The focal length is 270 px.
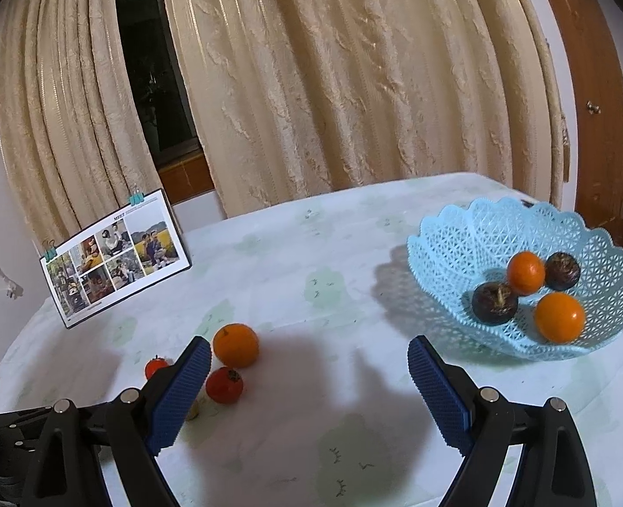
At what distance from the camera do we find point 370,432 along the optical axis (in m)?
0.14

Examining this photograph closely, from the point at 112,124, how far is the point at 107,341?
58.1 cm

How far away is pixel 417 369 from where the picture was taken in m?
0.10

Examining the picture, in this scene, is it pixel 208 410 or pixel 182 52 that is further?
pixel 182 52

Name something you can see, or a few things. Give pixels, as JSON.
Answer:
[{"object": "blue lace basket", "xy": [451, 247]}]

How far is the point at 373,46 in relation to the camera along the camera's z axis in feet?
1.70

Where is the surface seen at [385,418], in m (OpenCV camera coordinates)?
(0.047, 0.102, 0.141)

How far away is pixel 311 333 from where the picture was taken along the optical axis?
8.94 inches

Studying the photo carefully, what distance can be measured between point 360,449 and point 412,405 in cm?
4.3

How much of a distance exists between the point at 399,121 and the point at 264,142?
0.35 metres

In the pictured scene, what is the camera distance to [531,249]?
0.22 meters

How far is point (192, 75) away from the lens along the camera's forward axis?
1.686 ft

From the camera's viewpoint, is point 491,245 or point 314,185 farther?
point 314,185

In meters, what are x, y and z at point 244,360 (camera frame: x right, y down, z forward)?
(-0.054, 0.085, 0.199)

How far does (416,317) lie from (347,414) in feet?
0.33

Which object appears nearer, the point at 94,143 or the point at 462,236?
the point at 462,236

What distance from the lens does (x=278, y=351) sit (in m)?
0.22

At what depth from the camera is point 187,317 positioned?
29.3 cm
